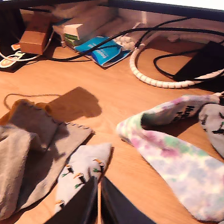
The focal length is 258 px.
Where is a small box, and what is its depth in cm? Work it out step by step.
Position in the image: (35, 34)
Edge pixels: (25, 29), (48, 39)
Size in pixels = sqrt((48 - 25)**2 + (39 - 29)**2) = 25 px
Real size ~ 6.5 cm
Depth = focal length * real size / size in pixels = 258 * 6.5 / 25 = 67.1 cm
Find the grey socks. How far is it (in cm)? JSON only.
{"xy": [17, 157], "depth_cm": 34.2}
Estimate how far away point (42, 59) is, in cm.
65.6
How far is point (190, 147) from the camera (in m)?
0.328
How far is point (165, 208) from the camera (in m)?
0.316
